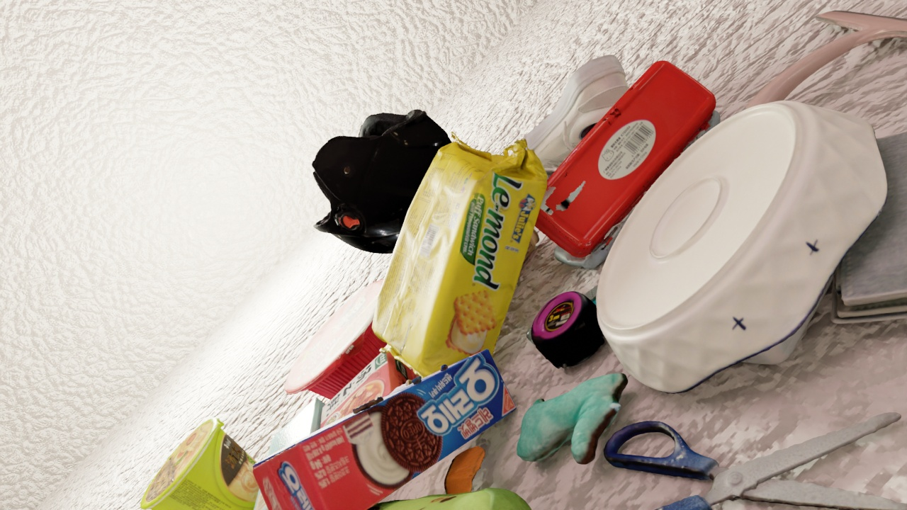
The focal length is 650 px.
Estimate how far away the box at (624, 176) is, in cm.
63.2
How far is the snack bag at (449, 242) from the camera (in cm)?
62.6
